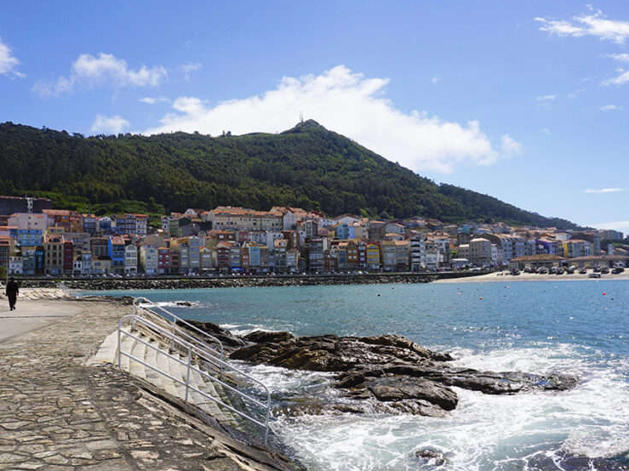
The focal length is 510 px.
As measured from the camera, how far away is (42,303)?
26653mm

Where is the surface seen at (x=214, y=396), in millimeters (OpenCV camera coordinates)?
(-1937, 3114, 9767)

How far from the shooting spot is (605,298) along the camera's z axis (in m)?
50.4

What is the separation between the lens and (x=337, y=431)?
9.51 meters

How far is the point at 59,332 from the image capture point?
12553 millimetres

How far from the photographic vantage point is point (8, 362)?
823 cm

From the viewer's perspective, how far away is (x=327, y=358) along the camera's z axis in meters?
15.4

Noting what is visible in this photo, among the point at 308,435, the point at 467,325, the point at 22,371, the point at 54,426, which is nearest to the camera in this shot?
the point at 54,426

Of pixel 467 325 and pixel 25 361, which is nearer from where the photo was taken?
pixel 25 361

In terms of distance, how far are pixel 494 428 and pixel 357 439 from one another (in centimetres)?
278

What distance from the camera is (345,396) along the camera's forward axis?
11675 mm

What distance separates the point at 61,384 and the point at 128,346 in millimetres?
4132

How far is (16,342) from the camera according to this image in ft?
35.0

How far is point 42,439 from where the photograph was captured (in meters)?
4.53

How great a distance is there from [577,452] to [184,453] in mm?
7144

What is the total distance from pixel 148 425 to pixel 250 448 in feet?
5.97

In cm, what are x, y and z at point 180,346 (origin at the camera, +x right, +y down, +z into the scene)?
(-376, 311, 1416)

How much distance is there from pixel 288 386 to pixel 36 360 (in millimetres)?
6399

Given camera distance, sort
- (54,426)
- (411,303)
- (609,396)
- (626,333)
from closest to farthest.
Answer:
(54,426), (609,396), (626,333), (411,303)

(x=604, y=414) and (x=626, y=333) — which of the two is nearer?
(x=604, y=414)

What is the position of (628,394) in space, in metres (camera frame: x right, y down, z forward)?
(7.50, 3.82, 12.11)

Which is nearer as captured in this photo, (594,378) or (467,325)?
(594,378)

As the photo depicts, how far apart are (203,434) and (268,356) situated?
11.8 metres
